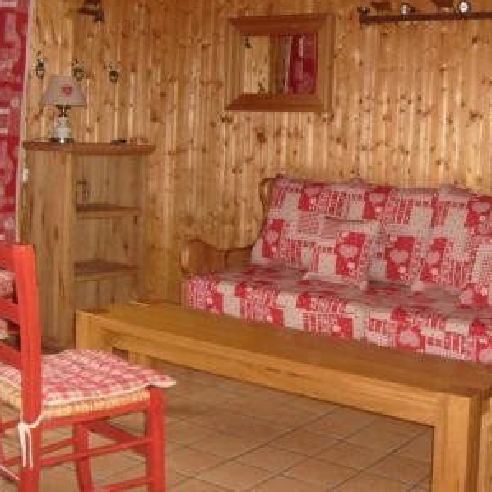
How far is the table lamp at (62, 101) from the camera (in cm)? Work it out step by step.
Edges: (53, 75), (69, 141)
Actual span ≈ 35.3 cm
Span in pixels = sqrt((69 - 53)^2 + (141 - 75)^2) = 68 px
Focal length ≈ 820 px
Distance from the camera = focal length * actual span / span in pixels = 820 * 35.3 / 68 = 425.7 cm
